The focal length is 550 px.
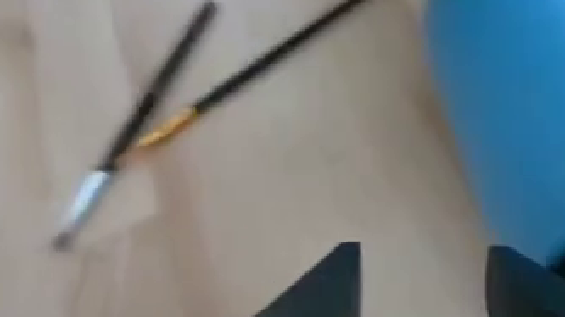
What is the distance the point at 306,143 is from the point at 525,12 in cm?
11.2

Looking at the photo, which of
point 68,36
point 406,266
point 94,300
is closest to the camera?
point 406,266

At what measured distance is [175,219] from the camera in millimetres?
241

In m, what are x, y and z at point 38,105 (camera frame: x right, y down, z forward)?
(-0.119, -0.026, 0.299)

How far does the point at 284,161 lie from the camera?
0.238 metres

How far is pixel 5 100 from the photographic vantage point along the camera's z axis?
1.013 ft

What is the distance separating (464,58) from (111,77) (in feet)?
0.628

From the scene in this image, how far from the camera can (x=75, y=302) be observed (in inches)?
9.27

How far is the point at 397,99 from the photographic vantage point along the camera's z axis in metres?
0.236

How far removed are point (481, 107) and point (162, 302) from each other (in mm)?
145

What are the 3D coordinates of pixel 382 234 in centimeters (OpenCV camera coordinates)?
(3.9, 2.9, 20.8)

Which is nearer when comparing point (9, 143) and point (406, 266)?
point (406, 266)

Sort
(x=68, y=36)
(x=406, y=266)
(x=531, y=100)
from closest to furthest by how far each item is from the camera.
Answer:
(x=531, y=100) < (x=406, y=266) < (x=68, y=36)

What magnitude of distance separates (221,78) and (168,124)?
0.033 meters

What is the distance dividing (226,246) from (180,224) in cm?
2.4

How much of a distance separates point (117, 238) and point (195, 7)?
128mm

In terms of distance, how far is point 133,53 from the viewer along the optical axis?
29.9 cm

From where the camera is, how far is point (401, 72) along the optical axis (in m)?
0.243

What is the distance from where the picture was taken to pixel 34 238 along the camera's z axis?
0.258 meters

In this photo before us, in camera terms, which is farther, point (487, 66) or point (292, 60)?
point (292, 60)

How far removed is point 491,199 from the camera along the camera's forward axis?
0.140 metres

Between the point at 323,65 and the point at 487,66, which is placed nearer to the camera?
the point at 487,66

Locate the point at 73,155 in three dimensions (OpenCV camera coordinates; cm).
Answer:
(-9.5, -0.1, 27.6)
